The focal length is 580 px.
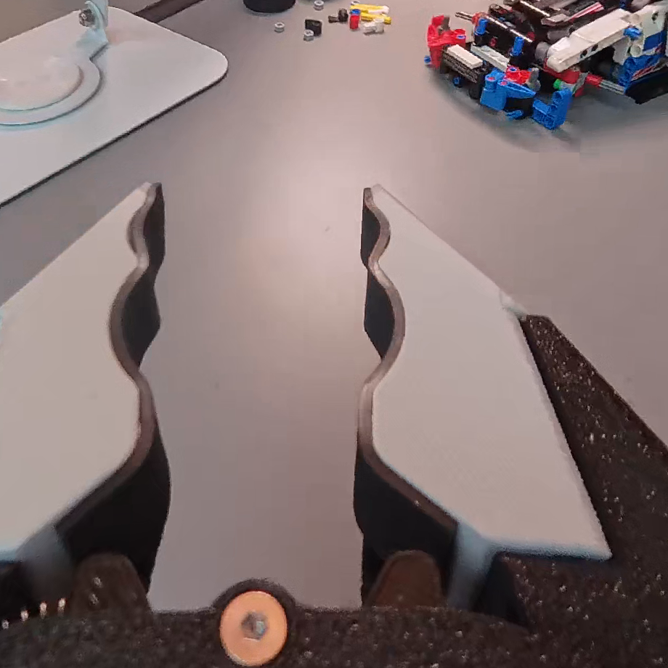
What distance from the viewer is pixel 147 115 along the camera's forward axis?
0.34 metres

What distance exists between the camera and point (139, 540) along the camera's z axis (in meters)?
0.07

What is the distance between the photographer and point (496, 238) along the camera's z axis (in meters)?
0.29

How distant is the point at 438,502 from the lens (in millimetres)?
72

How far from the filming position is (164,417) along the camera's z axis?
22.9 cm

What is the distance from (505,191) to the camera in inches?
12.24

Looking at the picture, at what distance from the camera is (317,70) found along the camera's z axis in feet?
1.25
